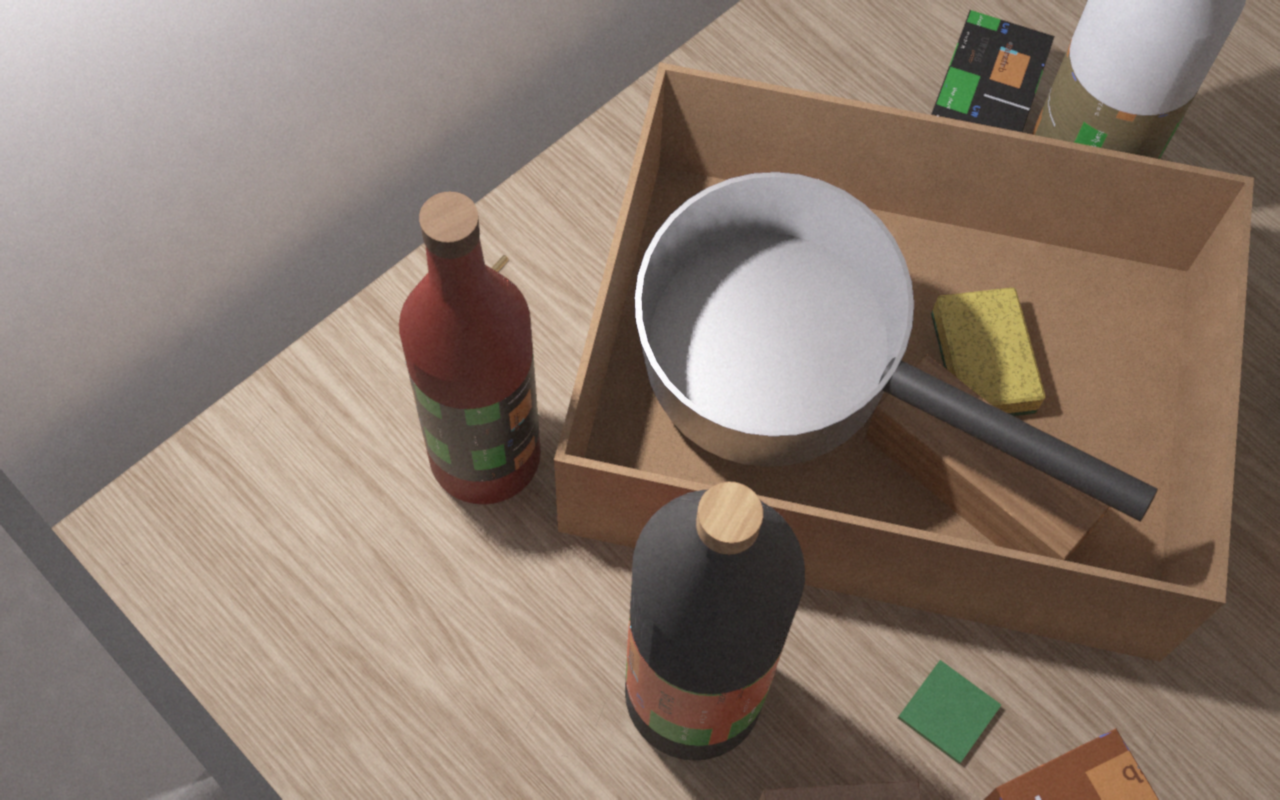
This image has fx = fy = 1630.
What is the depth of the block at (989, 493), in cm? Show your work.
True span ≈ 15.9 cm
Edges: (867, 431), (1082, 541)
Span in pixels = √((1082 − 867)² + (541 − 431)²) = 242 px
Distance from the camera = focal length × true span / span in pixels = 1630 × 15.9 / 242 = 107.1 cm
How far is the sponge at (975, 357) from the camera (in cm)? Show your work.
True span ≈ 6.2 cm
Edges: (944, 366), (1030, 342)
Span in pixels = √((1030 − 944)² + (366 − 342)²) = 89 px
Distance from the camera = focal length × true span / span in pixels = 1630 × 6.2 / 89 = 113.6 cm
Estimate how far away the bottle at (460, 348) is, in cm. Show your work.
True span ≈ 7.3 cm
Edges: (404, 353), (532, 343)
Span in pixels = √((532 − 404)² + (353 − 343)²) = 128 px
Distance from the camera = focal length × true span / span in pixels = 1630 × 7.3 / 128 = 93.0 cm
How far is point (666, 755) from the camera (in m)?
1.019
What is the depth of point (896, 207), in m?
1.184
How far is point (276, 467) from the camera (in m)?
1.096
